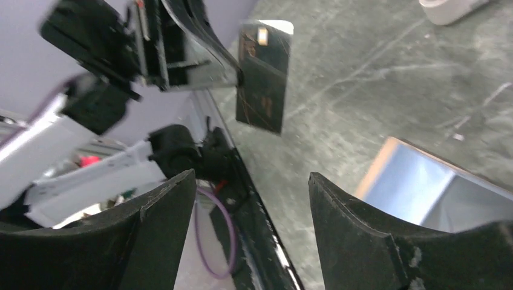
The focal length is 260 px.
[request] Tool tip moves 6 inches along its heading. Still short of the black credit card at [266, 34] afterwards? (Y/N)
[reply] N
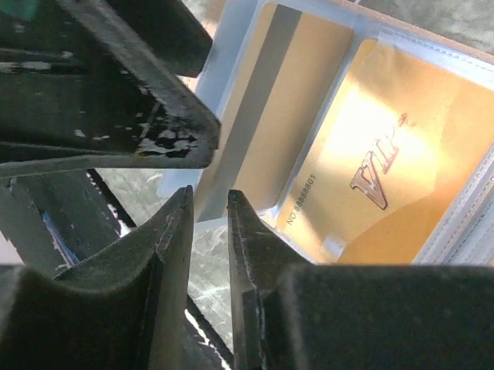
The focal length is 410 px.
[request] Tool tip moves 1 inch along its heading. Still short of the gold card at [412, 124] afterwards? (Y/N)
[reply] N
